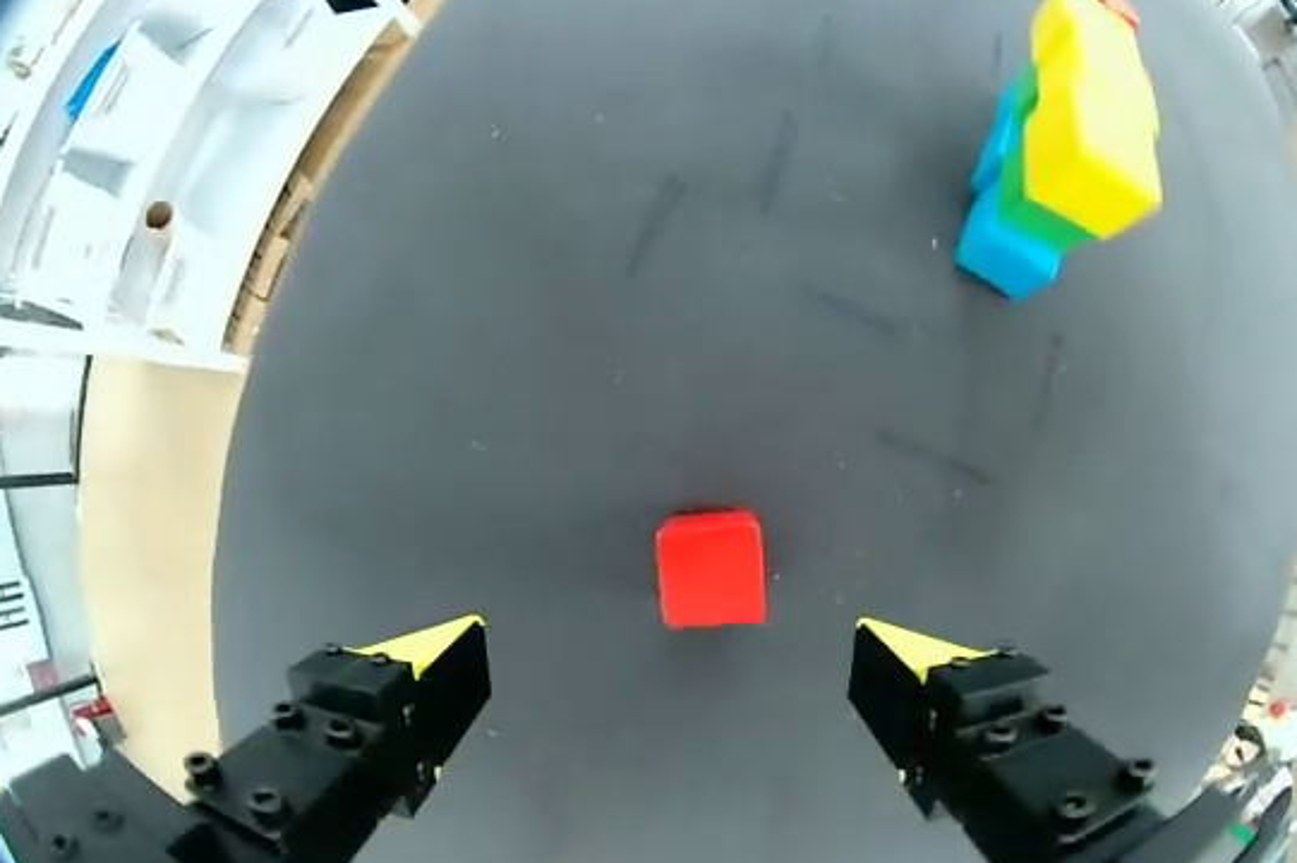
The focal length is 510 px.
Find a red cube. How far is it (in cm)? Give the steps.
Location: (710, 576)
Edge pixels: (707, 514), (714, 627)
Size in the image = sqrt((714 - 707)**2 + (627 - 514)**2) = 113 px
True size ~ 3.4 cm
Distance = focal length * true size / size in the image = 510 * 3.4 / 113 = 15.3 cm
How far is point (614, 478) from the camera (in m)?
0.17
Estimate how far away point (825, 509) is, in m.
0.17
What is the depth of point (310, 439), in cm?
19.1
